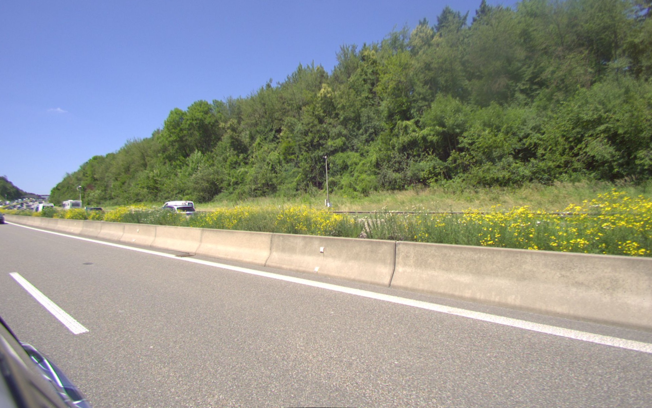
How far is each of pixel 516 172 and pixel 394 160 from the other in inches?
464

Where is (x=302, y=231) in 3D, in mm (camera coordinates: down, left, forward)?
(709, 473, 8625)

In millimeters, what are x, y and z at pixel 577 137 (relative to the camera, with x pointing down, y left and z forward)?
(-4914, -19902, 26268)

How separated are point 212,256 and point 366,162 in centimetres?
3493

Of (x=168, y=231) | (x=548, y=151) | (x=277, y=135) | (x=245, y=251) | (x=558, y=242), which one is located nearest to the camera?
(x=558, y=242)

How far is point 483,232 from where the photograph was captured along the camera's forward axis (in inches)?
232

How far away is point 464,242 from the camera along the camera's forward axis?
613cm

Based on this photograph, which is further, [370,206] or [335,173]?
[335,173]

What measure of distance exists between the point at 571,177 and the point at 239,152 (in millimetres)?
53438

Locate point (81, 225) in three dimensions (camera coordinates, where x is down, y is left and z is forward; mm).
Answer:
(1329, 14334, 20305)

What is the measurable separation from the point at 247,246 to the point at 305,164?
1500 inches

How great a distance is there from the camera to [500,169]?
28.0 metres

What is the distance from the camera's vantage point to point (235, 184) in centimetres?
5963

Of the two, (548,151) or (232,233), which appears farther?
(548,151)

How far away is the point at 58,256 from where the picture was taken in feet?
35.7

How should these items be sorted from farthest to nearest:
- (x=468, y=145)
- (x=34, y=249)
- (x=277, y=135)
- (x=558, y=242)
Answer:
(x=277, y=135), (x=468, y=145), (x=34, y=249), (x=558, y=242)

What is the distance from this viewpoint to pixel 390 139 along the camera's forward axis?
3757 cm

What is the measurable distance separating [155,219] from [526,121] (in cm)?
3012

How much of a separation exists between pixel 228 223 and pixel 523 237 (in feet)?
25.7

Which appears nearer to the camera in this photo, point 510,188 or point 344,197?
point 510,188

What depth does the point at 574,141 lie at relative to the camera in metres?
26.5

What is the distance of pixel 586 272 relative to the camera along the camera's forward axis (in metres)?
4.35

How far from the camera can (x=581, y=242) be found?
16.3 ft
